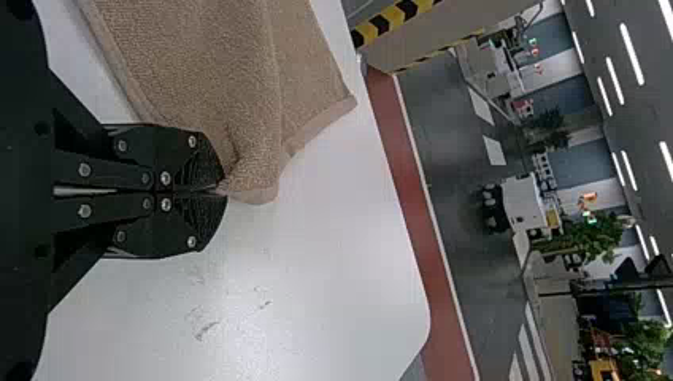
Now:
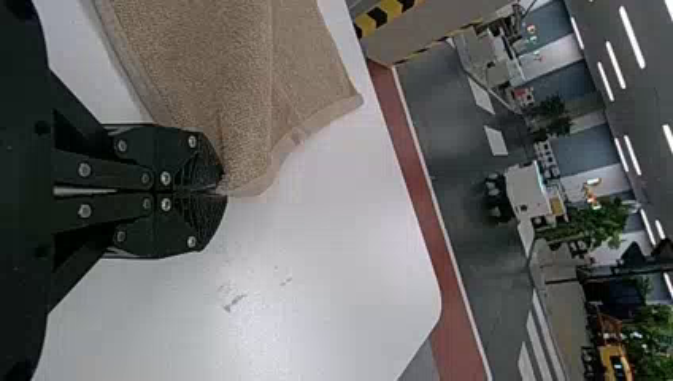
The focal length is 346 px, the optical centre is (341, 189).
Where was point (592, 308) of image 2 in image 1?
[585, 322]
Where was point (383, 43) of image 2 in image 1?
[384, 51]
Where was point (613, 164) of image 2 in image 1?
[610, 178]
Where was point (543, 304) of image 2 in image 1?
[536, 316]
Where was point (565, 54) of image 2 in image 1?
[566, 68]
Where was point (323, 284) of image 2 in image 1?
[305, 307]
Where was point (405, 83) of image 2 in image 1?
[405, 91]
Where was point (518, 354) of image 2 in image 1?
[509, 366]
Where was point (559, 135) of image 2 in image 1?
[557, 148]
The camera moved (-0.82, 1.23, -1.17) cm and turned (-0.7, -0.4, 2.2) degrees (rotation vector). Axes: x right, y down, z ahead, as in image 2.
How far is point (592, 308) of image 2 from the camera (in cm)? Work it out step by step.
Match in image 1: (585, 322)
Lens distortion: small
With the camera's turn undone = (585, 322) rotated by (0.7, 0.4, -2.2) degrees = (592, 308)
Shift in x = 592 - 592 = 0 px, too small to triangulate
Estimated depth ~ 1065.3 cm
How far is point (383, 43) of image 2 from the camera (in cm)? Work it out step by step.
Match in image 1: (384, 51)
Lens distortion: small
With the camera's turn undone = (384, 51) rotated by (0.7, 0.4, -2.2) degrees = (381, 44)
Shift in x = 381 - 383 = -2 px, too small to triangulate
Estimated depth ~ 244.7 cm
